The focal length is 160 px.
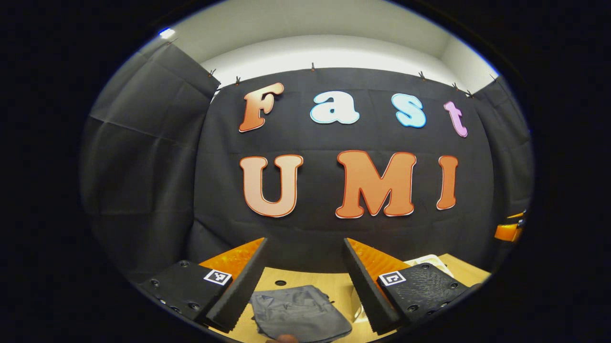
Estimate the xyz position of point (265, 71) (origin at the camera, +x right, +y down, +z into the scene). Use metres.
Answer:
(-0.261, -0.766, 0.761)

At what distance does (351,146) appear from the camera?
63.4 centimetres

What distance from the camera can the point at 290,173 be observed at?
656 millimetres

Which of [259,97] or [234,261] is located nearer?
[234,261]

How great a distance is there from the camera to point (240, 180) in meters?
0.700

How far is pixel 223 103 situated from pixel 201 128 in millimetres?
229

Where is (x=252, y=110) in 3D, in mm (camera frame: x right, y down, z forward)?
(-281, -388, 713)

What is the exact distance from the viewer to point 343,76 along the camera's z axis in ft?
2.112

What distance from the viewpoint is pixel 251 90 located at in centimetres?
72.6

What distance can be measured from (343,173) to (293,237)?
407 millimetres

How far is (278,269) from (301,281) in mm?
172

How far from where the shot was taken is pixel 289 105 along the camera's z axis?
680mm

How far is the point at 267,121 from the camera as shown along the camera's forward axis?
0.689 m

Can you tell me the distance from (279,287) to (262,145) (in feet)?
2.589

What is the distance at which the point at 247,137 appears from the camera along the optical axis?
2.311ft

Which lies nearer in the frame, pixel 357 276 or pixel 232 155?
pixel 357 276

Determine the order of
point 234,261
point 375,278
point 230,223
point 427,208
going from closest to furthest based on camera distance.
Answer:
1. point 375,278
2. point 234,261
3. point 427,208
4. point 230,223
